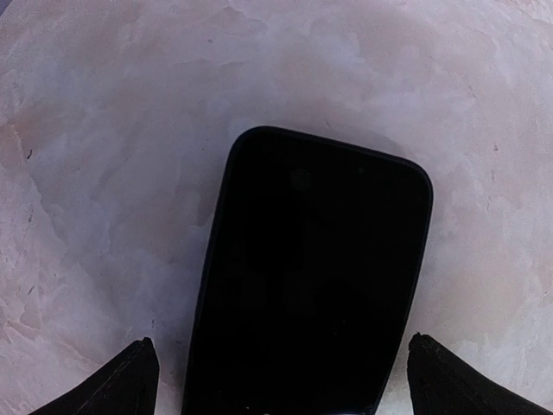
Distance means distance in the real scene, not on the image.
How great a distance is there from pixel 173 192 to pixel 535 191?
16.1 cm

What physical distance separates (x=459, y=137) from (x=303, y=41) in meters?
0.075

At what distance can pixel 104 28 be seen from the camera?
0.110 metres

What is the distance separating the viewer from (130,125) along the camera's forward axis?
107 millimetres

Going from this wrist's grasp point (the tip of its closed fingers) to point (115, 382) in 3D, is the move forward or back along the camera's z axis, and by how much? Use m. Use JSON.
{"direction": "back", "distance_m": 0.028}

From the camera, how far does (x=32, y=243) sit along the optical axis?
4.05 inches

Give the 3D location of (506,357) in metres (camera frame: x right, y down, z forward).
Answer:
(0.109, 0.071, 0.103)

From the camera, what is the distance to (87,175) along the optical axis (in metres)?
0.105

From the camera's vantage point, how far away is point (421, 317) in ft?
0.342

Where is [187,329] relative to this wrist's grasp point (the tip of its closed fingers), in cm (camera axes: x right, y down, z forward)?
(-3.4, -0.6, 0.8)

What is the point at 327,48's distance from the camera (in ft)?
0.364

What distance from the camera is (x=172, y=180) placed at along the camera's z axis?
0.106 metres

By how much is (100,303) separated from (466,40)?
20.1 cm

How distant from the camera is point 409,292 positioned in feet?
0.316

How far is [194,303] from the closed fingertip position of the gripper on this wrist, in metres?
0.036

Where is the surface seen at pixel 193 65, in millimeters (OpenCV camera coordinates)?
(-33, -57, 109)

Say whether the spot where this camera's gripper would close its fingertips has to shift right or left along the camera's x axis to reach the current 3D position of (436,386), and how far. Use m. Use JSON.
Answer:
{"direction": "right", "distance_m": 0.047}

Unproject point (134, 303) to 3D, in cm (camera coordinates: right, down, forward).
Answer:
(-5.4, 3.6, 10.2)

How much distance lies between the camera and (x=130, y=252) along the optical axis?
0.104 m

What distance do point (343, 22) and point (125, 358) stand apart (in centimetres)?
14.9

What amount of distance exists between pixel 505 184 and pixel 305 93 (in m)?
0.096

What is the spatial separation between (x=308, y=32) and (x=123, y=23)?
0.277 feet
